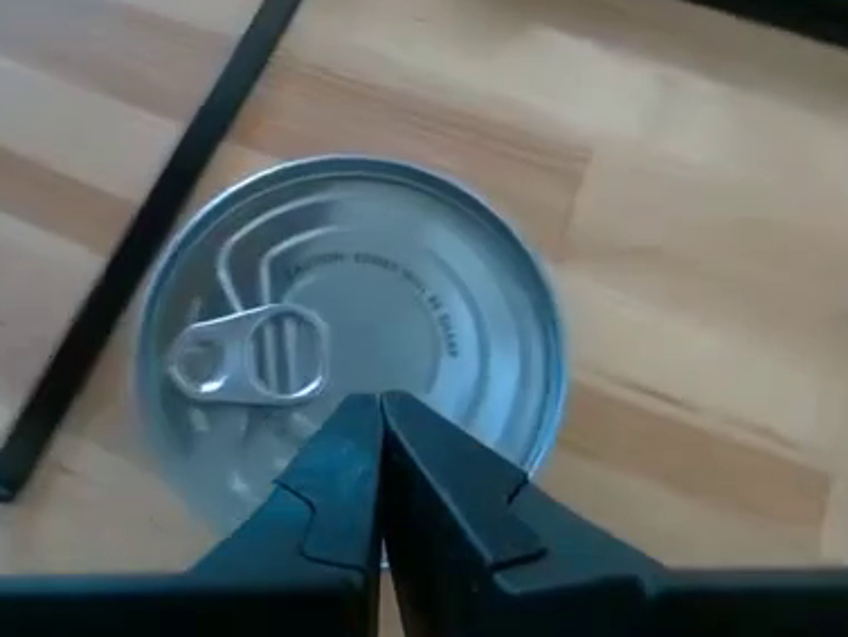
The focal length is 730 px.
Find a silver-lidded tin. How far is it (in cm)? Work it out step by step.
Location: (345, 284)
Edge pixels: (138, 367), (552, 290)
Span in the image = sqrt((552 - 138)^2 + (367 - 290)^2) = 421 px
True span: about 8.6 cm
Distance from the camera = focal length * true span / span in the image = 730 * 8.6 / 421 = 14.9 cm
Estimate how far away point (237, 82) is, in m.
0.213
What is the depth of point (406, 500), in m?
0.083
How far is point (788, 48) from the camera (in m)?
0.211
